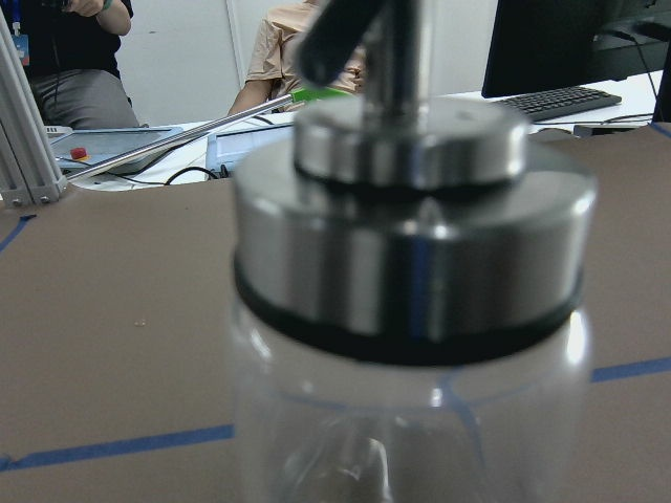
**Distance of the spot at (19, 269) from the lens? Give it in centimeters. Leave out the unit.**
46.1

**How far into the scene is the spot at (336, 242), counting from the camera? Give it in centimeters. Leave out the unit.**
29.6

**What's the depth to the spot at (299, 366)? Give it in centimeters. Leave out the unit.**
29.4

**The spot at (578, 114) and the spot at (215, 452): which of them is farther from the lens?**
spot at (578, 114)

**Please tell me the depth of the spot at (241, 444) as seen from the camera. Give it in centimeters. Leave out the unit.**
27.2

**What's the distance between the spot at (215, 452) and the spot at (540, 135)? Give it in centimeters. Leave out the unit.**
68.9

